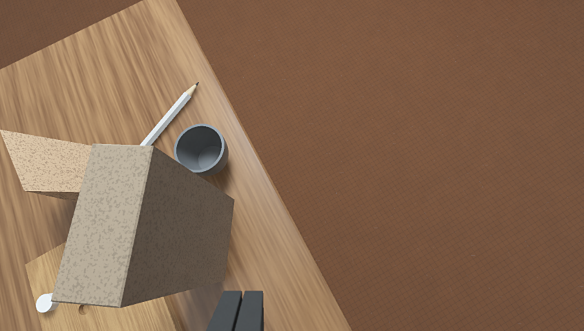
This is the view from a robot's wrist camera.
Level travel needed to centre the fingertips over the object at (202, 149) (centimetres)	14.0
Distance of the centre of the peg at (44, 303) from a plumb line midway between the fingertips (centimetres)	21.5
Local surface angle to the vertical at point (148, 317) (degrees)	90
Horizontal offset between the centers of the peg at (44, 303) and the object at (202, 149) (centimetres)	19.3
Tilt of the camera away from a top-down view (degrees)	17
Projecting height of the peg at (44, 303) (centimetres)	0.9
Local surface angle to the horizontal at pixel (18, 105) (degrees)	0
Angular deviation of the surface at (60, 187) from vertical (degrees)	17
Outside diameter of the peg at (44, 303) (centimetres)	1.5
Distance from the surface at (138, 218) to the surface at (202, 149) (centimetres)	17.8
